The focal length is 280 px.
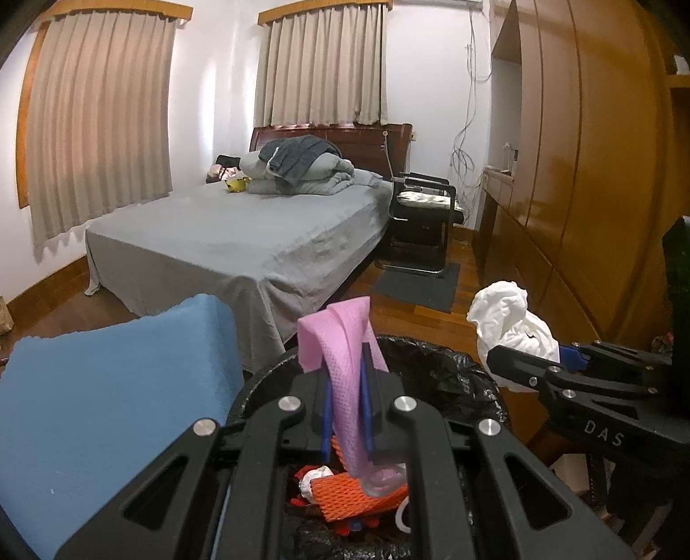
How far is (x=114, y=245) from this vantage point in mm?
1087

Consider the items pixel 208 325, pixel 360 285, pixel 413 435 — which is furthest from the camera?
pixel 360 285

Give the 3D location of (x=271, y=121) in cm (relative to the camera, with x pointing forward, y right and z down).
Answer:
(260.7, -82.0, -176.2)

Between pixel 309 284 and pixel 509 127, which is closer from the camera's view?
pixel 309 284

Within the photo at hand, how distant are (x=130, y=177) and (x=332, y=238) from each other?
2167 mm

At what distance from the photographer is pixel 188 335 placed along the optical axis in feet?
1.323

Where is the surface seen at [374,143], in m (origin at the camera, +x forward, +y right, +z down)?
(2.338, 0.274, -1.281)

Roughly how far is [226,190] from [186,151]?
3.633 feet

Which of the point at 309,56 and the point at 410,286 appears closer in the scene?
the point at 410,286

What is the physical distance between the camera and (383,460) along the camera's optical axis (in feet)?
0.215

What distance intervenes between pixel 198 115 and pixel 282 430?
3454 millimetres

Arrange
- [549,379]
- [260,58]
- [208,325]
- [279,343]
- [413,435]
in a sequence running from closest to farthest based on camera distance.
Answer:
1. [413,435]
2. [549,379]
3. [208,325]
4. [279,343]
5. [260,58]

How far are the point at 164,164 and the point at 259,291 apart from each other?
2429 mm

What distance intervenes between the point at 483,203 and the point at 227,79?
3.302 m

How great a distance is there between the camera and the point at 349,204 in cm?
151.8

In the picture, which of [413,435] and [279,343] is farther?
[279,343]

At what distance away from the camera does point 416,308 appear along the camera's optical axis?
1446 millimetres

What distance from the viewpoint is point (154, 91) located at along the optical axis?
1.683 meters

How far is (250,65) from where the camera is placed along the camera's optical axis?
2.454 m

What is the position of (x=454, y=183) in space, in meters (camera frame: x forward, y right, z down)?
(2.293, 1.011, -0.904)

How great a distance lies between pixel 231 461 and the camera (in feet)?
0.197

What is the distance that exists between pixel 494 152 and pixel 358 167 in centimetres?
128.3

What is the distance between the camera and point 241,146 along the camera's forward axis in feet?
9.602
